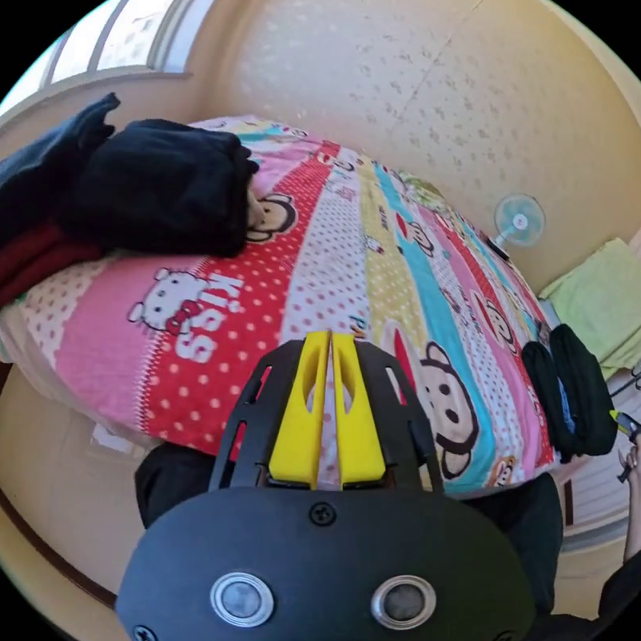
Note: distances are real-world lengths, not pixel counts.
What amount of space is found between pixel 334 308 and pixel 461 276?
551 millimetres

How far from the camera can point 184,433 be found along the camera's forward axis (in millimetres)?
176

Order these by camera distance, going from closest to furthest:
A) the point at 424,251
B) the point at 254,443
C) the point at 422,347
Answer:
the point at 254,443 → the point at 422,347 → the point at 424,251

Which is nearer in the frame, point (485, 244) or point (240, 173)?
point (240, 173)

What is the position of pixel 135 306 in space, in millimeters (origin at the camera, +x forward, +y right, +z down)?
(212, -214, -20)

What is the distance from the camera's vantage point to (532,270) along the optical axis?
1.473 meters

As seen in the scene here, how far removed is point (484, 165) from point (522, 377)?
1.543 m

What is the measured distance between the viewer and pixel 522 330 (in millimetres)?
617

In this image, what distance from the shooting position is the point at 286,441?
6.7 centimetres

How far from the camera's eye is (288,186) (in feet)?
1.714

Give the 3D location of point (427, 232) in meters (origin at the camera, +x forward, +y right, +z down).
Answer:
(0.748, 0.388, -0.333)

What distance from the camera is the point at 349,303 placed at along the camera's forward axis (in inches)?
12.76

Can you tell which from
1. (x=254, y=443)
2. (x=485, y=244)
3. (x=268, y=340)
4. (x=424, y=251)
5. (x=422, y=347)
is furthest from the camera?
(x=485, y=244)

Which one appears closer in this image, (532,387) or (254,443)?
(254,443)

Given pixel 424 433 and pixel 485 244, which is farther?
pixel 485 244

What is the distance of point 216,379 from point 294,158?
2.719 ft

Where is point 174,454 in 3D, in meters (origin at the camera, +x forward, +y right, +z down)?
(0.171, -0.146, 0.126)

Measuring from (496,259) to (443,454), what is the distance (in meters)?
1.383

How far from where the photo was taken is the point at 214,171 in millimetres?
267

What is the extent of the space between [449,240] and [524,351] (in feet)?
1.749

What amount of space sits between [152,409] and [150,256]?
0.684ft

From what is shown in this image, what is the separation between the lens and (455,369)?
33.3cm

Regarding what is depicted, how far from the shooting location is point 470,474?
23.2 cm
